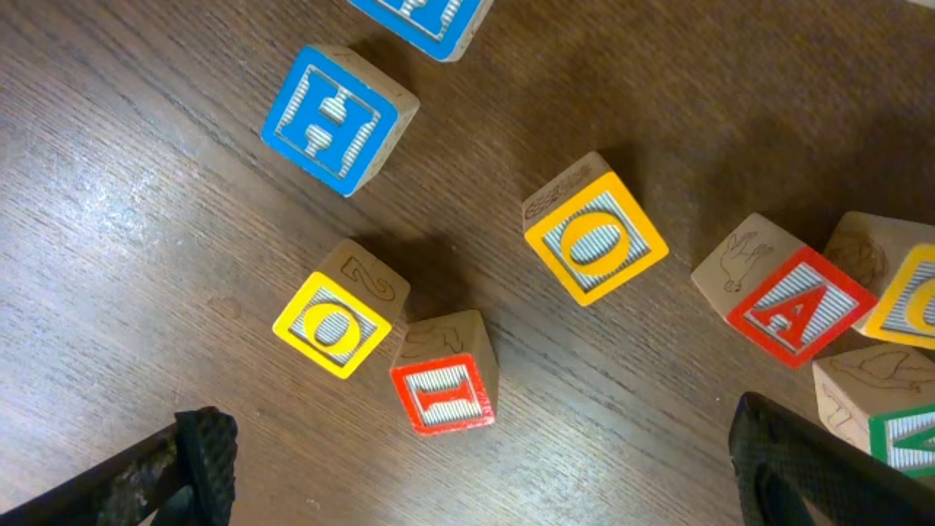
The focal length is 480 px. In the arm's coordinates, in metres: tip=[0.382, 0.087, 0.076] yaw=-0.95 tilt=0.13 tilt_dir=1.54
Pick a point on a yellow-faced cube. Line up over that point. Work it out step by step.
Yellow-faced cube: pixel (592, 235)
Spot straight below the gripper: (490, 271)
Offset right in the image ≈ 0.030 m
Offset up in the image ≈ 0.025 m
Image right, in the arm's axes = (cos(yaw), sin(yaw)) = (cos(-0.95), sin(-0.95)) = (0.582, -0.813)
Image up, in the arm's axes = (-sin(yaw), cos(yaw)) = (0.813, 0.582)
Move = offset right · image right + offset up · image up = 0.030 · (0.582, -0.813) + 0.025 · (0.813, 0.582) = (0.038, -0.010) m
Target = tip + move = (0.382, 0.087) + (0.038, -0.010) = (0.420, 0.077) m
Length of the move = √(0.038² + (-0.010)²) = 0.039 m
Lined up before the move (within 0.02 m)? 0.039 ≥ 0.02, so no
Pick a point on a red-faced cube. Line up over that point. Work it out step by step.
Red-faced cube: pixel (443, 371)
Spot straight below the gripper: (490, 271)
Offset right in the image ≈ -0.012 m
Offset up in the image ≈ -0.024 m
Image right, in the arm's axes = (cos(yaw), sin(yaw)) = (cos(-0.95), sin(-0.95)) = (0.582, -0.813)
Image up, in the arm's axes = (-sin(yaw), cos(yaw)) = (0.813, 0.582)
Move = offset right · image right + offset up · image up = -0.012 · (0.582, -0.813) + (-0.024) · (0.813, 0.582) = (-0.026, -0.004) m
Target = tip + move = (0.382, 0.087) + (-0.026, -0.004) = (0.356, 0.083) m
Length of the move = √((-0.026)² + (-0.004)²) = 0.026 m
Lined up before the move (within 0.02 m)? 0.026 ≥ 0.02, so no
